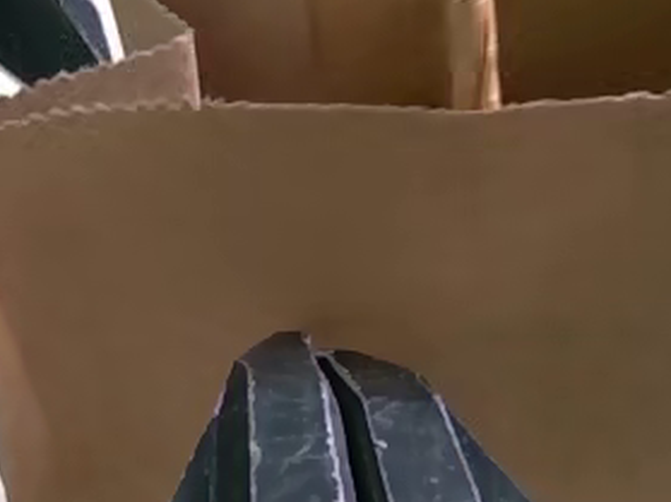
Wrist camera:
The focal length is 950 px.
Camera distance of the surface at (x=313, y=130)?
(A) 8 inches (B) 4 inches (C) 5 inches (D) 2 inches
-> B
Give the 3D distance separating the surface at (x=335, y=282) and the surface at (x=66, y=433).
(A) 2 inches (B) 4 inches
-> A
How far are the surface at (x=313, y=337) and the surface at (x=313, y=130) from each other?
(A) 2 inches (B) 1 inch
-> B
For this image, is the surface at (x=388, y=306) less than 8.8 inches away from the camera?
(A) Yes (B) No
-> A
